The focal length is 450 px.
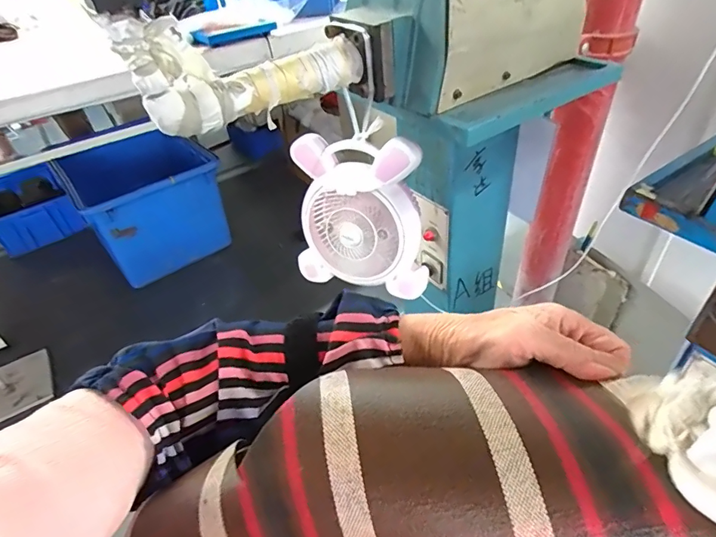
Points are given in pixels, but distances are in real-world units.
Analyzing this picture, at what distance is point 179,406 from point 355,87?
0.543 meters

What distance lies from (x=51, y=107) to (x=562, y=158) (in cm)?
148.5

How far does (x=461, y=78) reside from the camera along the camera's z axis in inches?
25.33

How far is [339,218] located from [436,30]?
33.2 cm

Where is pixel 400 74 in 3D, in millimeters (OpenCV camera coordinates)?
(62, -285, 663)

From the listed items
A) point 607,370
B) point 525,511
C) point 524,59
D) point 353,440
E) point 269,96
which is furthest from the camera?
point 524,59

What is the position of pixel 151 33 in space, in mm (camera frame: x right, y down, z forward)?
(-227, -259, 496)

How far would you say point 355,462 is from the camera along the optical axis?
0.202m

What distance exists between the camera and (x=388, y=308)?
30.1cm

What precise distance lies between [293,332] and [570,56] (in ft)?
2.415

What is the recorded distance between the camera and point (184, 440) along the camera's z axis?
0.289m

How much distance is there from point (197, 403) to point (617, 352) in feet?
0.829

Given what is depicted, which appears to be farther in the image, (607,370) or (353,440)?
(607,370)

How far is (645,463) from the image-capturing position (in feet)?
0.611

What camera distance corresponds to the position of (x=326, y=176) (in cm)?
78.5

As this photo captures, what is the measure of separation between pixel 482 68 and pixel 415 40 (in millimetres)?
109

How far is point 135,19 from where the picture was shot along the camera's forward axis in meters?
0.478

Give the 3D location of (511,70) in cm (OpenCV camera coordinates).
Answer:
(23.5, -30.3, 69.0)

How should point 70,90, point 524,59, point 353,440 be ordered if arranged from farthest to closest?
point 70,90, point 524,59, point 353,440

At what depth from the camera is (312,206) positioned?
2.724 feet

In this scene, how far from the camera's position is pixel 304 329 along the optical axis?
11.92 inches

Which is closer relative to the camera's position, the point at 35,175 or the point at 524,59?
the point at 524,59

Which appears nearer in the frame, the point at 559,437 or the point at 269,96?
the point at 559,437
